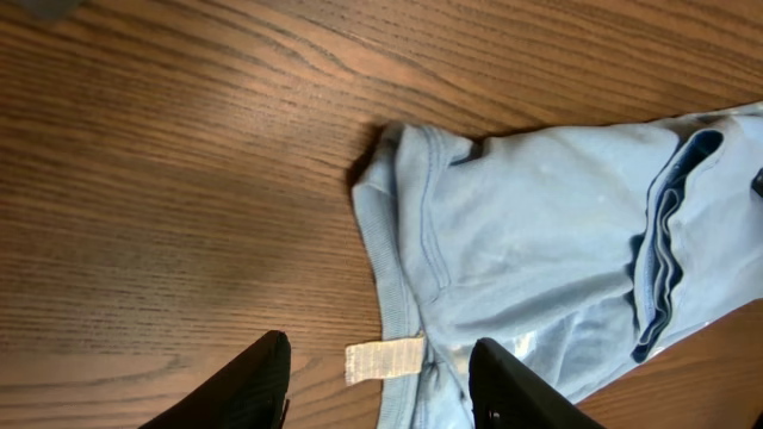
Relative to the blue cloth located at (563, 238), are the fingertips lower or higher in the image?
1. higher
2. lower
2. lower
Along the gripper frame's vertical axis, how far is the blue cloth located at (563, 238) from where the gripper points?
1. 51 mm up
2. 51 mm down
2. 51 mm down
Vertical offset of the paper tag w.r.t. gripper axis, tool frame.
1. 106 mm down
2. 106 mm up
1. 106 mm down
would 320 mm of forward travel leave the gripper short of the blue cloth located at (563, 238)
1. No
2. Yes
1. No
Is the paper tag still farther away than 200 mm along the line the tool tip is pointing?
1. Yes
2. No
2. No
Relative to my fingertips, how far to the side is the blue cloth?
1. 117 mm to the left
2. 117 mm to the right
2. 117 mm to the right
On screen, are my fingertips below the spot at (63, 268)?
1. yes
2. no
1. yes
